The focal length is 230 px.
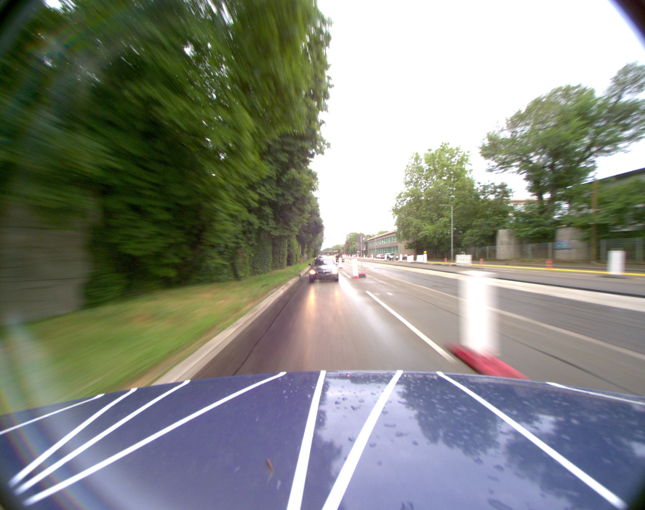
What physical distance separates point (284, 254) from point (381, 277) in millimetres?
10532

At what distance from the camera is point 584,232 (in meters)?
24.4

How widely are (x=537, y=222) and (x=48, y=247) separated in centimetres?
4045

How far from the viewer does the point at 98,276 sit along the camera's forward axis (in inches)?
279

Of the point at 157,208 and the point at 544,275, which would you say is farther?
the point at 544,275

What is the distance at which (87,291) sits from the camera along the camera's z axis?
6.99m

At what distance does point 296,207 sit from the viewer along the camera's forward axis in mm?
20045

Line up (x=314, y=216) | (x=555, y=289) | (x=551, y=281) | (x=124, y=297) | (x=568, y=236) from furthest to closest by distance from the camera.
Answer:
(x=314, y=216), (x=568, y=236), (x=551, y=281), (x=555, y=289), (x=124, y=297)

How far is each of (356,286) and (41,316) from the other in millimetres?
11690

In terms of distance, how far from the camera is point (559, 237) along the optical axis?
26677 mm

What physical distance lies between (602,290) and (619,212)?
20442 millimetres

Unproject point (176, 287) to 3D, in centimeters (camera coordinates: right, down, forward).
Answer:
(-738, 152, 1132)

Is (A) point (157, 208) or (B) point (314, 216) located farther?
(B) point (314, 216)

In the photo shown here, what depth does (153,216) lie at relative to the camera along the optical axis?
23.7 ft

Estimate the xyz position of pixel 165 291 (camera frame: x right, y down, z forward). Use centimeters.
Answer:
(-771, 166, 1107)

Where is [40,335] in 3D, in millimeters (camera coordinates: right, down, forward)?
(-5519, 1508, 4414)

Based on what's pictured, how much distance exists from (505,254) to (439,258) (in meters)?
17.9

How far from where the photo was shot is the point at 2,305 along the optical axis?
239 inches

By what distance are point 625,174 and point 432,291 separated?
3686 cm

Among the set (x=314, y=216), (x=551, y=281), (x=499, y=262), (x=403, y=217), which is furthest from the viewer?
(x=403, y=217)

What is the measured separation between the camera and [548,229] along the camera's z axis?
88.9ft

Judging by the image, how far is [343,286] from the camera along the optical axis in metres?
12.7

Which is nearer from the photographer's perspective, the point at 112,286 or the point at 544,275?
the point at 112,286
